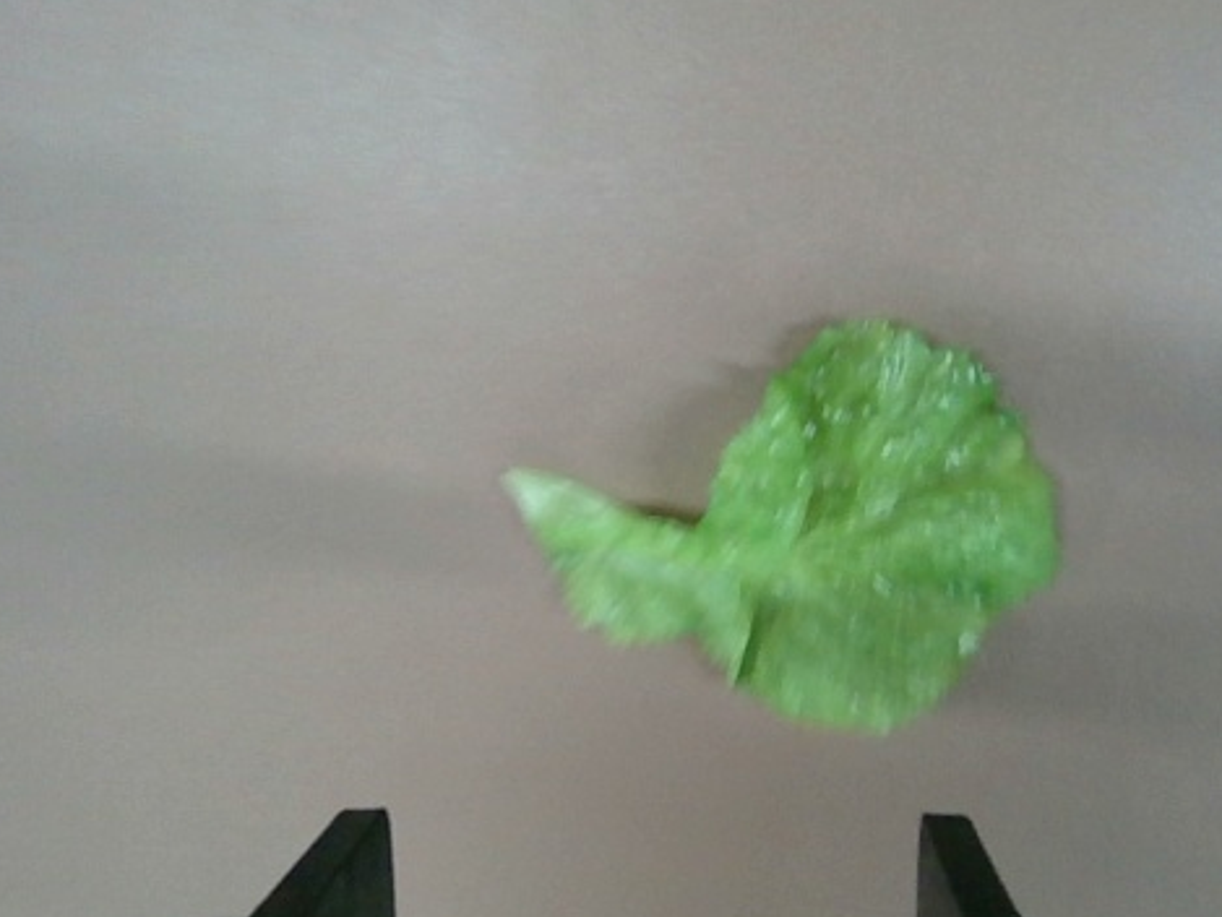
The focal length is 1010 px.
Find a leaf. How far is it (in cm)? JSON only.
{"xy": [879, 519], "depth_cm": 31.2}
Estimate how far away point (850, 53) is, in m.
0.288
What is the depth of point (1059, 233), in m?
0.299
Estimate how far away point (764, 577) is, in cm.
31.9
